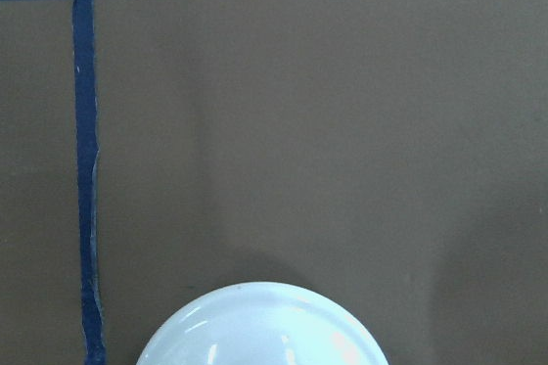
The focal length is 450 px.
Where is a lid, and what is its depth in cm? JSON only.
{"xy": [264, 349], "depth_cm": 17.9}
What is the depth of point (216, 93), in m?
0.198
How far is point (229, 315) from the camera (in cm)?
18.1
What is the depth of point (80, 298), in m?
0.197
